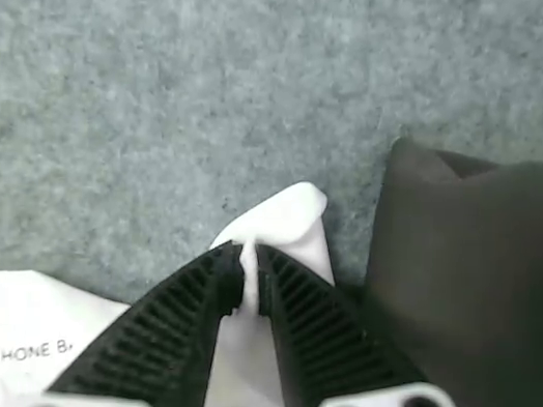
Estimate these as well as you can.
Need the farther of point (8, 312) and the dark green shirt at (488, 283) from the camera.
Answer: point (8, 312)
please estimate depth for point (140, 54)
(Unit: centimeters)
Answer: approximately 11.7 centimetres
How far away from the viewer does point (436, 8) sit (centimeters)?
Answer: approximately 11.2 centimetres
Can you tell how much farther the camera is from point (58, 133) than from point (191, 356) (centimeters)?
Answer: approximately 3.1 centimetres
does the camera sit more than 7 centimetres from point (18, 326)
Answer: yes
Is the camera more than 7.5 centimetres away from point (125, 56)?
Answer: yes
